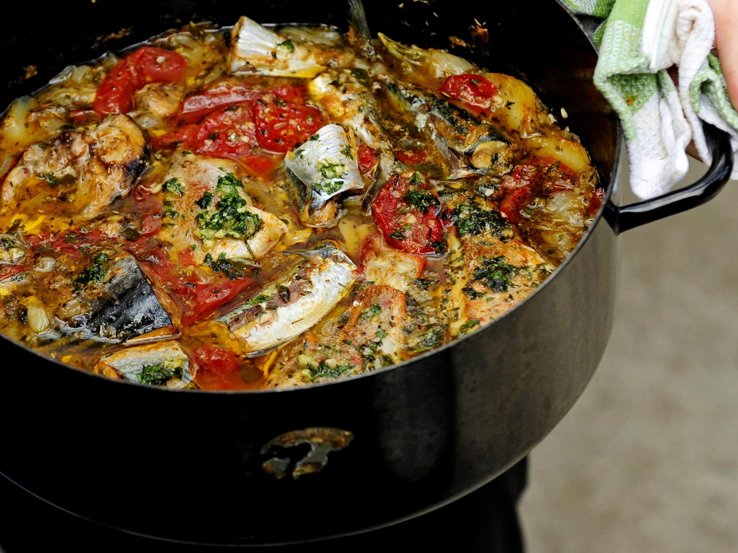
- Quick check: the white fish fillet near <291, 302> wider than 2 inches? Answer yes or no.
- No.
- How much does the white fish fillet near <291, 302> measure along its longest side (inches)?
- 2.7 inches.
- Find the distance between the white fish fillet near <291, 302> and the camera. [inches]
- 30.1 inches.
